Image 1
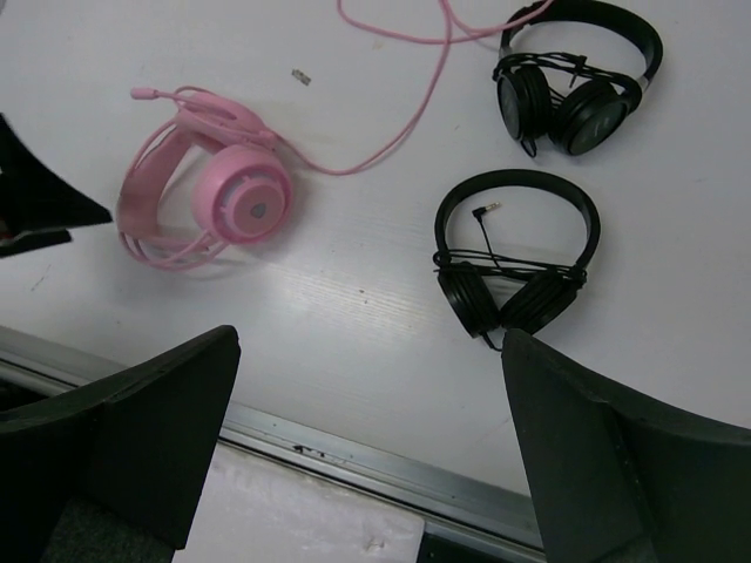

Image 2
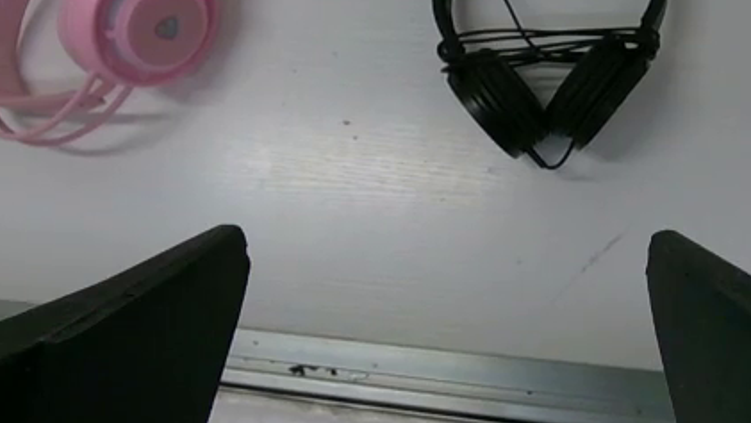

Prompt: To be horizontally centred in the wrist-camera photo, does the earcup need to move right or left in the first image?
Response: right

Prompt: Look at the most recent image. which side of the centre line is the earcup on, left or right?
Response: right

